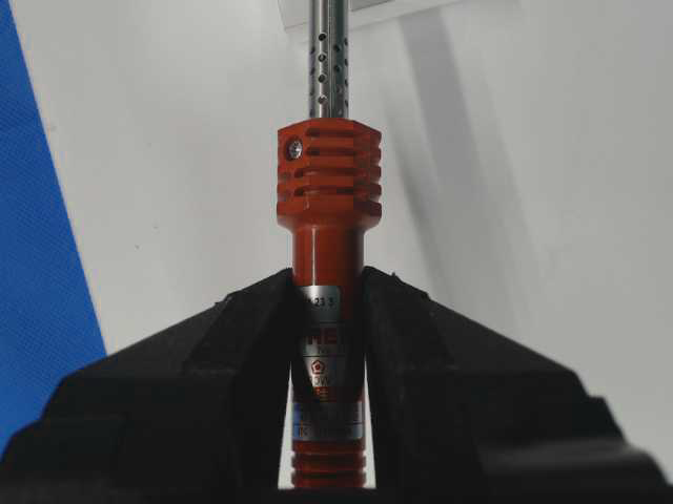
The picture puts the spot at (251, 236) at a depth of 21.5cm.
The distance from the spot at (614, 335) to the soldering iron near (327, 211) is 11.1cm.
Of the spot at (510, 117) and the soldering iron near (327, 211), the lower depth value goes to the soldering iron near (327, 211).
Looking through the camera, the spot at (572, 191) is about 20.8cm away.
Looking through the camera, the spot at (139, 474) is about 6.9cm away.
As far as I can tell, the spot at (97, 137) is 21.8cm from the camera.
